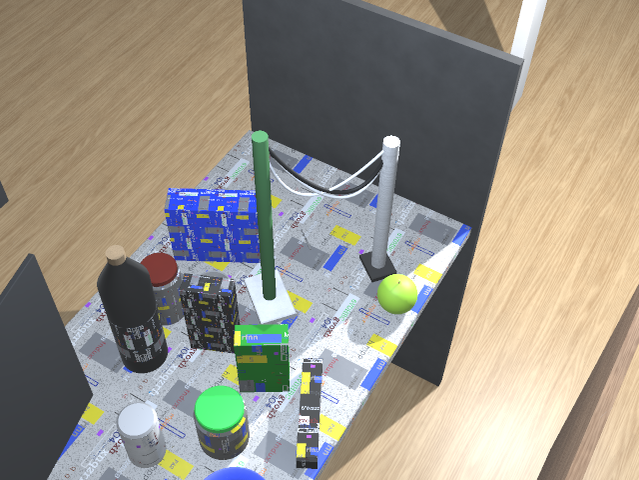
(1) How far is the jar at (222, 422) from where the picture was taken in feet? Answer in JSON.
Solution: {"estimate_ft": 4.4}
(2) How far away does the can at (141, 434) sit from the point where this was shot in feet? Answer in JSON.
Solution: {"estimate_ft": 4.4}
(3) How far does the box at (309, 414) lie from the point of view of this shot in feet? Answer in JSON.
Solution: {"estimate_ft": 4.7}
(4) depth from camera for the bottle at (132, 312)
Give it in feet. Answer in JSON.
Solution: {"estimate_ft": 4.5}
(5) distance from camera to pixel (226, 226) in feet? Answer in JSON.
Solution: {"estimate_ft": 5.3}
(6) Depth of pixel (66, 106) from the viewer in feet? Answer in JSON.
Solution: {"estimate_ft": 10.0}
